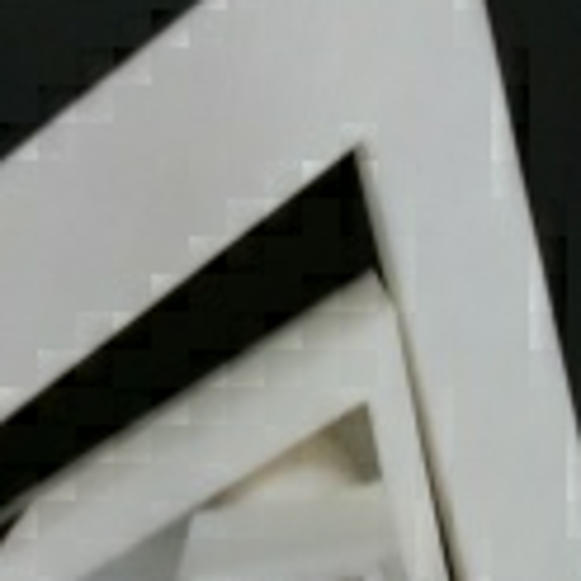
Looking through the camera, the spot at (578, 309) is about 0.145 m away.
Between the spot at (418, 380) and the spot at (177, 370), the one that lies farther from the camera is the spot at (177, 370).
The spot at (304, 422) has a depth from the camera of 0.118 m.
